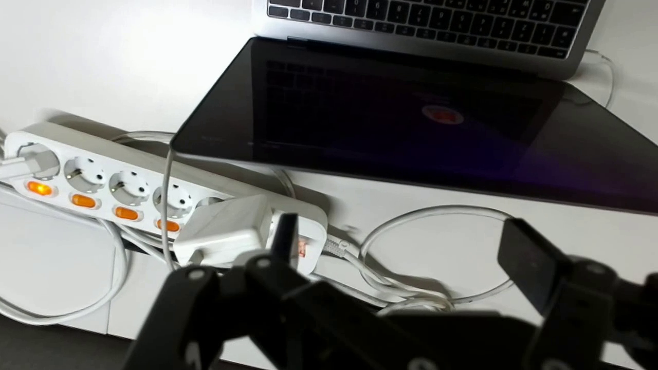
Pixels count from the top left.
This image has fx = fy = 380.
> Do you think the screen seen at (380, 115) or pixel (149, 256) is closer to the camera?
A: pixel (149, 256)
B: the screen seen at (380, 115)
B
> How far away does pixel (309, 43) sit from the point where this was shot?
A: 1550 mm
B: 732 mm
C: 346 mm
C
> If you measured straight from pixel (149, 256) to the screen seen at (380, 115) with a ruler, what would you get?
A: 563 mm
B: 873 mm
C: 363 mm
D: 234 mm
C
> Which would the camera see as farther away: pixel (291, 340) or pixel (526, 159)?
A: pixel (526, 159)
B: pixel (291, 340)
A
